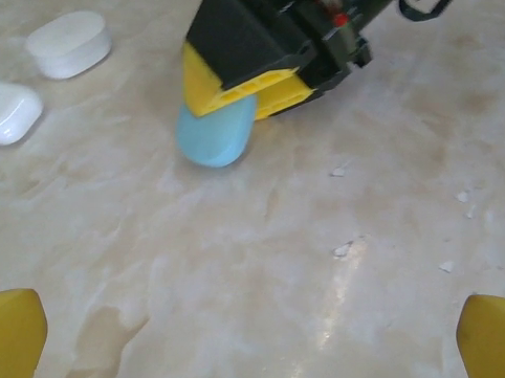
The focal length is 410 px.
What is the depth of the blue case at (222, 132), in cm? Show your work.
Actual size: about 4.4 cm
Edges: (176, 139), (250, 129)
Size in the image = sqrt((250 - 176)^2 + (139 - 129)^2) = 75 px
Depth = focal length * actual size / size in the image = 410 * 4.4 / 75 = 24.1 cm
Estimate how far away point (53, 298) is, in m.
0.204
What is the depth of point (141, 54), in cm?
31.6
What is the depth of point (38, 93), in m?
0.290
